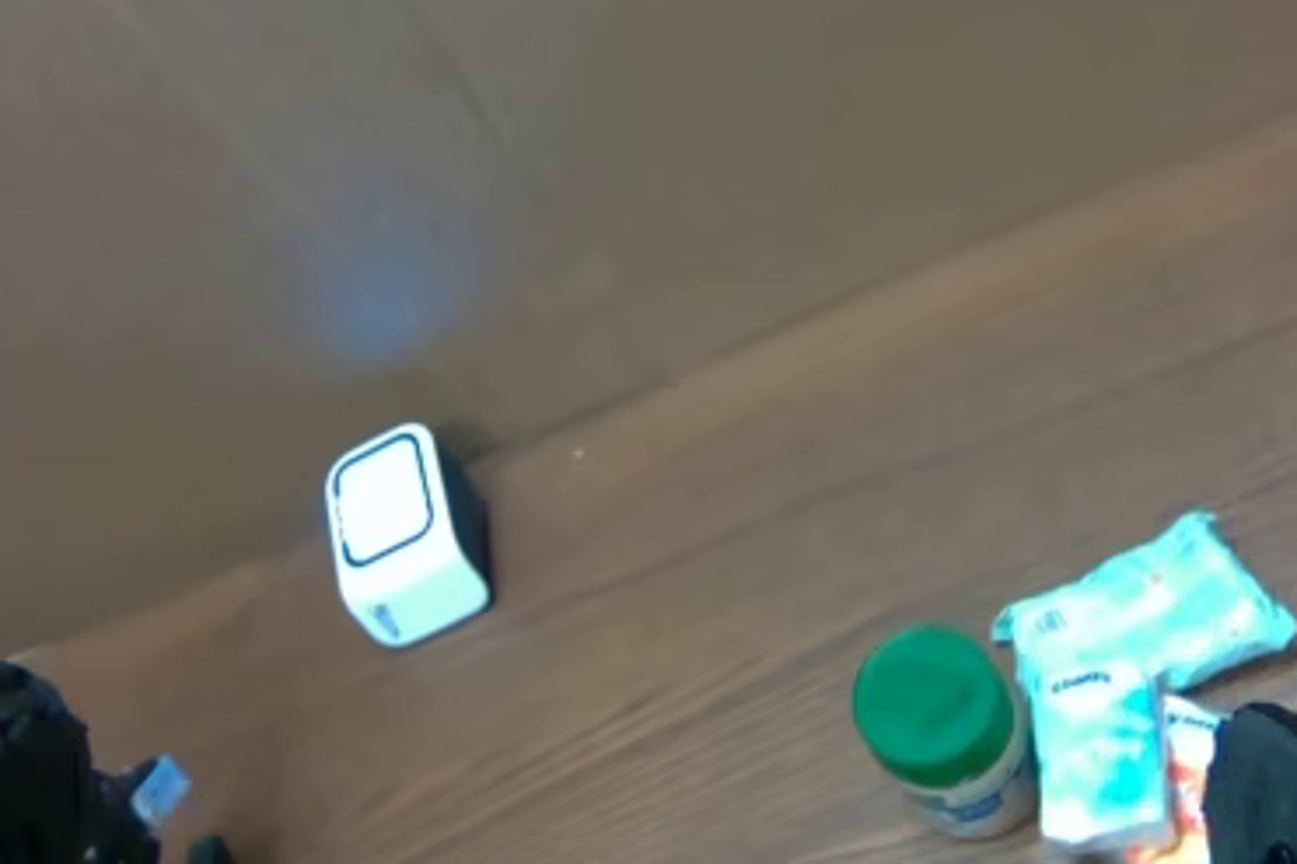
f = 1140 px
Width across the smaller tissue pack at pixel (x=1102, y=750), please. (in inches) 1.9 in
From this photo, how wide is the green-lidded jar (inches)? 2.4 in
Estimate the physical length of the green-lidded jar from the picture. (in inches) 4.0 in
Along its longest axis, how long is the smaller tissue pack at pixel (x=1102, y=750) (inches)? 2.9 in
I want to know how far the smaller tissue pack at pixel (x=1102, y=750) is from the camera. (in inches) 18.5 in
Compute the norm of the vector from the green-lidded jar at pixel (x=938, y=711) to the smaller tissue pack at pixel (x=1102, y=750). (in inches) 2.7 in
